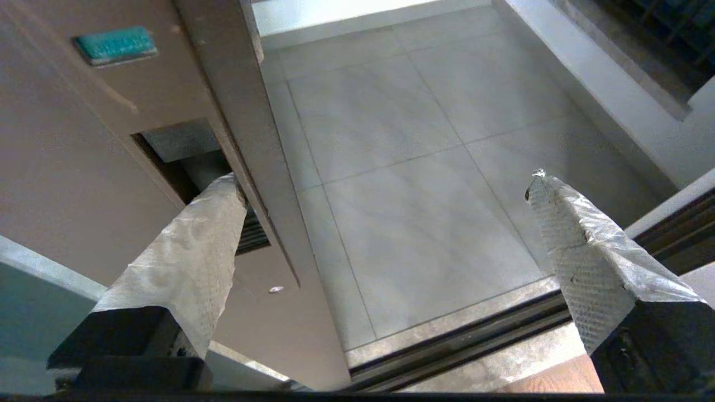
Input: Could you check which is nearer to the camera, the spot at pixel 436,232 or the floor track near 458,341?
Output: The floor track near 458,341.
Input: Report the point-to-point distance between the spot at pixel 519,170 and the tiled floor near 413,167.
Output: Roughly 0.40 m.
Input: Based on this photo, what's the distance between the spot at pixel 344,202 and the floor track near 458,341?
Output: Roughly 0.58 m.
Input: 0.8 m — is the spot at pixel 519,170 closer than that to the camera? (Y/N)
Output: N.
Input: Work out how far the tiled floor near 413,167 is from the camera's viewpoint.
Output: Roughly 1.35 m.
